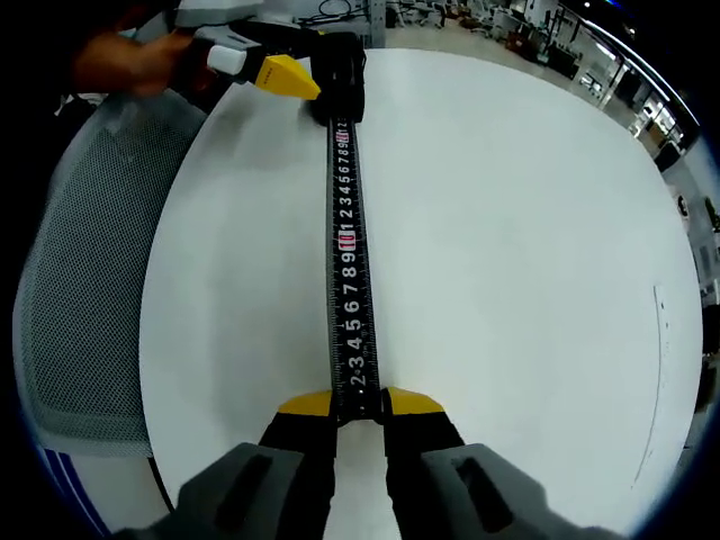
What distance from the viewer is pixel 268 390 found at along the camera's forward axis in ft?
0.417

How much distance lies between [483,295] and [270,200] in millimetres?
166

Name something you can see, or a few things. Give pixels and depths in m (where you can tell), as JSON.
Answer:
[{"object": "case", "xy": [338, 80], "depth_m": 0.144}, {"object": "grey mesh chair", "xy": [90, 281]}]

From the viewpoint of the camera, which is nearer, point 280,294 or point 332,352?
point 332,352

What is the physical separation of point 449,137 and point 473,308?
0.153m

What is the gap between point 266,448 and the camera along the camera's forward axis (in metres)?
0.056

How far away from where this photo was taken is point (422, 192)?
0.528 feet

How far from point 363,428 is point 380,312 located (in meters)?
0.070

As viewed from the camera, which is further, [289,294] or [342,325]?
[289,294]

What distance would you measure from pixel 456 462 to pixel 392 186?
0.166 m

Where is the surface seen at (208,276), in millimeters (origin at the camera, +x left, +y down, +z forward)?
(115, -2, 151)

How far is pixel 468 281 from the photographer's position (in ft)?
0.461

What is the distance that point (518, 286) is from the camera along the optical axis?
13.8 cm

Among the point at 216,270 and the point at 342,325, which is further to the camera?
the point at 216,270

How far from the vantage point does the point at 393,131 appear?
0.183 m

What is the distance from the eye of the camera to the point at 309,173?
0.563 ft

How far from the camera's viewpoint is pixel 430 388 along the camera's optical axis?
4.87 inches

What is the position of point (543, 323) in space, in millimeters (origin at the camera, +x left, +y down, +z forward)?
(-126, 31, 129)
